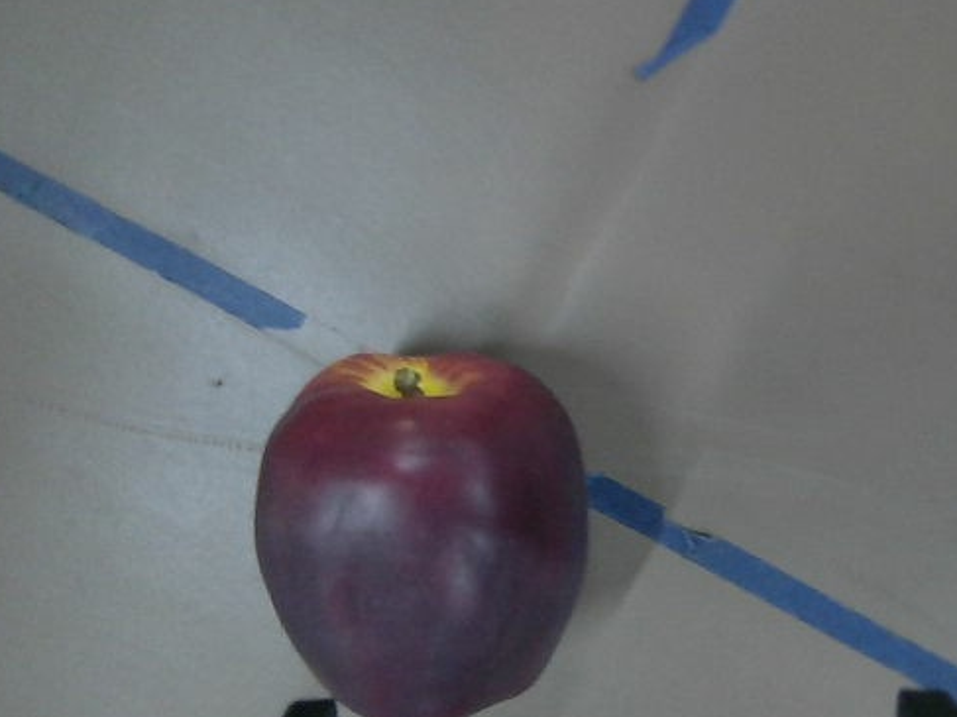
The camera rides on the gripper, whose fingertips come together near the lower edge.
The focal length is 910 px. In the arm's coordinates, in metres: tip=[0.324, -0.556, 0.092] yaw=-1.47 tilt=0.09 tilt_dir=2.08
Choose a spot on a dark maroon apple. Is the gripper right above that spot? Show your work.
Dark maroon apple: at (425, 517)
Spot straight below the gripper: (616, 547)
Gap right in the picture ≈ -0.038 m
Gap up in the picture ≈ 0.027 m
Picture right, in the arm's axes = (cos(yaw), sin(yaw)) = (cos(-1.47), sin(-1.47)) = (0.101, -0.995)
Picture up, in the arm's axes = (-sin(yaw), cos(yaw)) = (0.995, 0.101)
Move = gap right × picture right + gap up × picture up = -0.038 × (0.101, -0.995) + 0.027 × (0.995, 0.101) = (0.023, 0.041) m
Goal = tip + move = (0.324, -0.556) + (0.023, 0.041) = (0.347, -0.515) m
Distance to move = √(0.023² + 0.041²) = 0.047 m
Lined up (within 0.02 m)? 0.047 ≥ 0.02, so no
